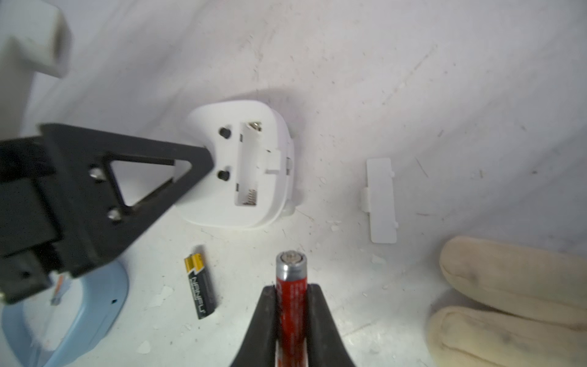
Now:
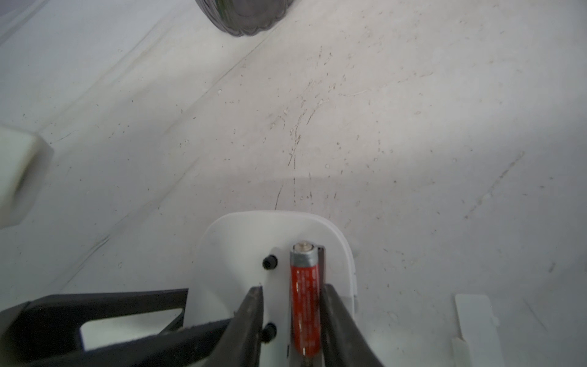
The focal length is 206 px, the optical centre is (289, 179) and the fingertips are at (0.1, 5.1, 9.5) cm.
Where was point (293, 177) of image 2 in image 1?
[257, 88]
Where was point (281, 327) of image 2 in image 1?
[233, 173]
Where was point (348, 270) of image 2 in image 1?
[281, 138]
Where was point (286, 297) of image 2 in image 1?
[236, 155]
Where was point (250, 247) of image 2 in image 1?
[213, 127]
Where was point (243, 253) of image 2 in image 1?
[208, 132]
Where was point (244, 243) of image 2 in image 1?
[211, 122]
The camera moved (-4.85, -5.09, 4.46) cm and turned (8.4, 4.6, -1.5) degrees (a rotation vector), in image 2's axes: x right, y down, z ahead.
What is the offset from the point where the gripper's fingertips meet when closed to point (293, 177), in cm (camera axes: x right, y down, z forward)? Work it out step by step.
Match in image 1: (257, 88)
Lens distortion: small, but non-square pixels can throw off triangulation
Estimated depth ≈ 15.9 cm
Right of the camera = (x - centre x) * depth / focal length = (293 - 289) * 15.9 / 206 = 0.3 cm
Down from the camera = (y - centre y) * depth / focal length = (177 - 179) * 15.9 / 206 = -0.2 cm
Offset = (right, down, depth) - fingertips = (0.3, -0.2, 15.9) - (0.1, 5.1, 9.5) = (0.2, -5.3, 6.4) cm
Between the fingers? no
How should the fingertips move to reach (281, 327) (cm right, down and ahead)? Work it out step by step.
Match in image 1: (233, 173)
Lens distortion: small
Corrected for the turn = (233, 173) rotated by (-8.4, -4.6, 1.5) degrees = (214, 202)
Parallax in y = 202 - 327 = -125 px
Pixels from centre = 202 - 179 = 23 px
Depth = (focal length * move down - pixels from centre * move ahead) / parallax = (206 * (-5.09) - 23 * 4.46) / (-125) = (-1048.54 - 102.58) / (-125) = -1151.12 / (-125) = 9.2 cm
Right of the camera ≈ -0.4 cm
Down from the camera ≈ 6.2 cm
Offset = (right, down, depth) - fingertips = (-0.4, 6.2, 9.2) - (0.1, 5.1, 9.5) = (-0.5, 1.1, -0.3) cm
Between the fingers? yes
